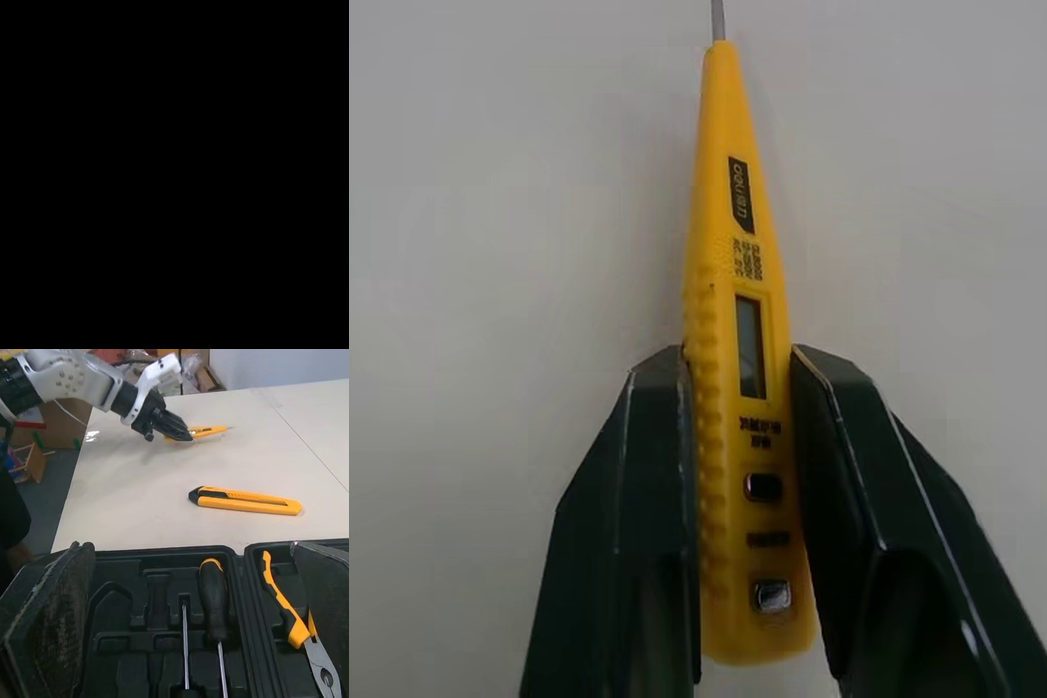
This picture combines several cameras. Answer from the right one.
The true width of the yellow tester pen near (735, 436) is 1.7 cm.
